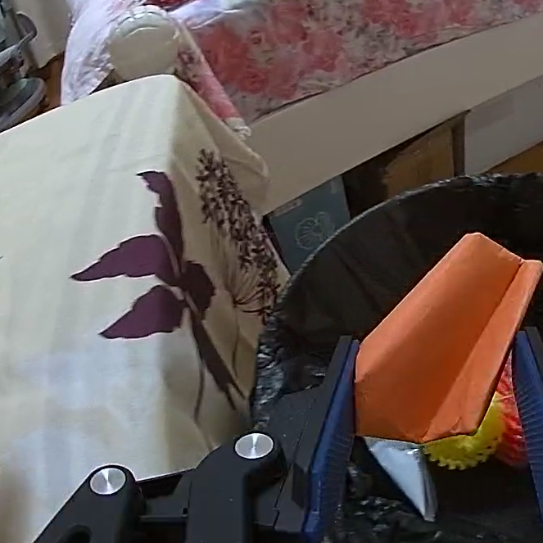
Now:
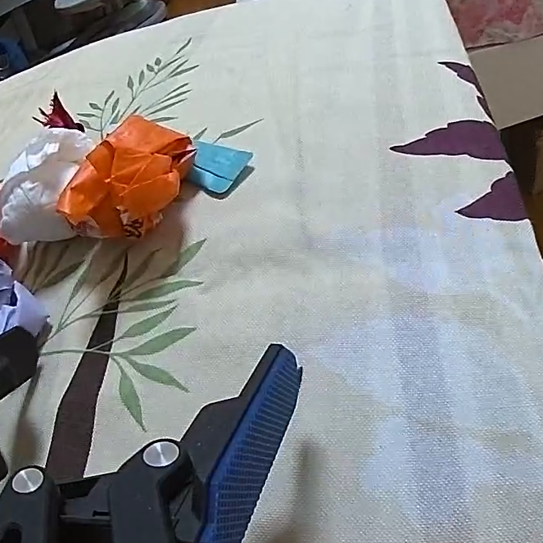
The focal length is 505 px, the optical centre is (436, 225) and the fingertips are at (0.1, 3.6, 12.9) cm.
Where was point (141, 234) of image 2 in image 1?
out of view
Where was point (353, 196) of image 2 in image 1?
[41, 324]
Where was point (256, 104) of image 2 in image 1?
[6, 238]
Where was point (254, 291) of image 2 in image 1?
out of view
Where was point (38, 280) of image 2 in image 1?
out of view
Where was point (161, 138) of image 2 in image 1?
out of view
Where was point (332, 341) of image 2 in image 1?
[11, 449]
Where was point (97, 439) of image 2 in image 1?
out of view
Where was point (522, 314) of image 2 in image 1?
[127, 424]
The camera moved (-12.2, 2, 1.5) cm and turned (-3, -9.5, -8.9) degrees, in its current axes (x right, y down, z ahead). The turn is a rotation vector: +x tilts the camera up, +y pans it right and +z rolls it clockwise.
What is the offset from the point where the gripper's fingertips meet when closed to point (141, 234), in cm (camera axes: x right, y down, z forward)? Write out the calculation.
Same point in image 1: out of view, so can't triangulate
Depth ≈ 16.2 cm
Right of the camera ≈ -10.8 cm
Down from the camera ≈ 0.3 cm
Offset = (right, down, depth) - fingertips = (-10.8, 0.3, 16.2) - (0.1, 3.6, 12.9) = (-10.9, -3.3, 3.3) cm
Between the fingers? no
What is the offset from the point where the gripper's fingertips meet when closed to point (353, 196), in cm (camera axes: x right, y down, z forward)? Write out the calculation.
Same point in image 1: (41, 324)
Lens distortion: too large to triangulate
Depth ≈ 18.8 cm
Right of the camera = (x - centre x) · depth / focal length = (353 - 436) · 18.8 / 505 = -3.1 cm
Down from the camera = (y - centre y) · depth / focal length = (196 - 225) · 18.8 / 505 = -1.1 cm
Offset = (right, down, depth) - fingertips = (-3.1, -1.1, 18.8) - (0.1, 3.6, 12.9) = (-3.2, -4.7, 5.9) cm
Between the fingers? no
